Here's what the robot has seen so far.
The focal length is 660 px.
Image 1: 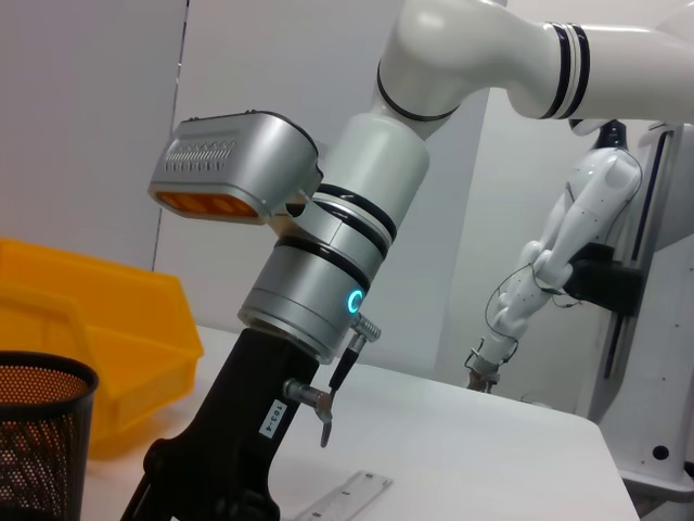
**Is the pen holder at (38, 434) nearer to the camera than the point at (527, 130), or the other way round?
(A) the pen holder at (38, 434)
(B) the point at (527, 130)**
(A) the pen holder at (38, 434)

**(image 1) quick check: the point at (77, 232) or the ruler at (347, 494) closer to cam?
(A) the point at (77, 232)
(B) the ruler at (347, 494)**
(B) the ruler at (347, 494)

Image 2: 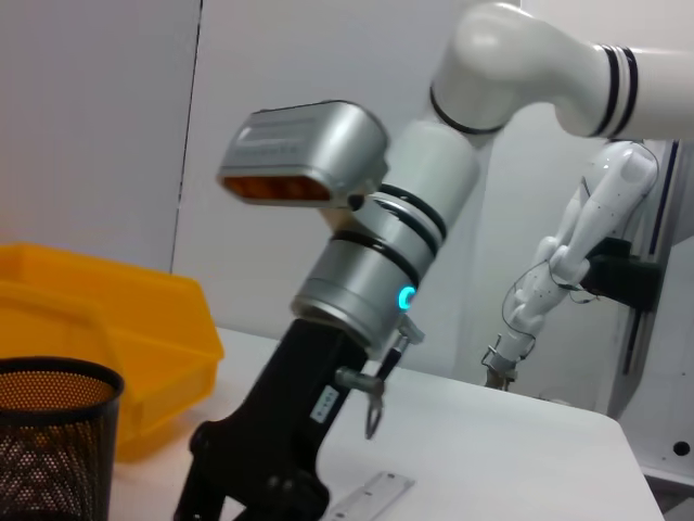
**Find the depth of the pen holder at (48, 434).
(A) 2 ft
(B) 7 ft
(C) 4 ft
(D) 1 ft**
(D) 1 ft

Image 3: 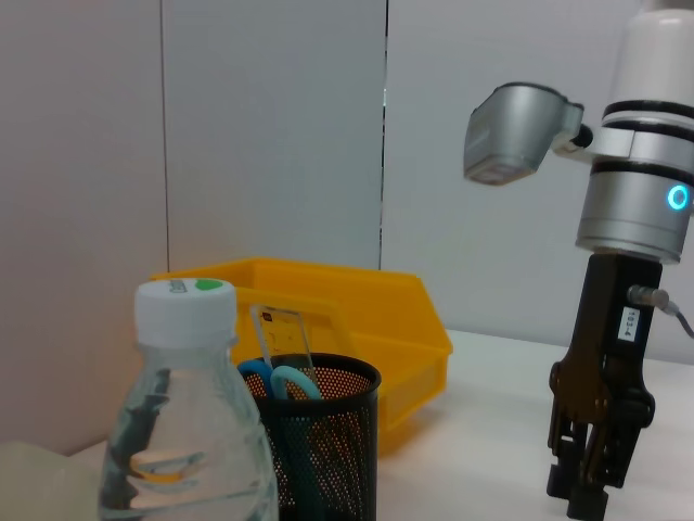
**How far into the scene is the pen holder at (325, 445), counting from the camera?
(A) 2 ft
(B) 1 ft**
(B) 1 ft

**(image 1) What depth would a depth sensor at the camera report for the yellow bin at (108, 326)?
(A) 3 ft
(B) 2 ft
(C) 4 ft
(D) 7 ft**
(B) 2 ft

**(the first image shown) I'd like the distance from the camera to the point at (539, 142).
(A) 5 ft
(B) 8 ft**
(B) 8 ft

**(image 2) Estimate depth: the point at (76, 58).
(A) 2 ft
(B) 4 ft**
(A) 2 ft

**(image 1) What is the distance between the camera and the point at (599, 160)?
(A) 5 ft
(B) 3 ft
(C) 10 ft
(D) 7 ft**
(D) 7 ft

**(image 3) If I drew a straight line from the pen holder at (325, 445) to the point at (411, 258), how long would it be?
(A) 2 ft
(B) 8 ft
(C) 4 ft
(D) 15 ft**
(A) 2 ft

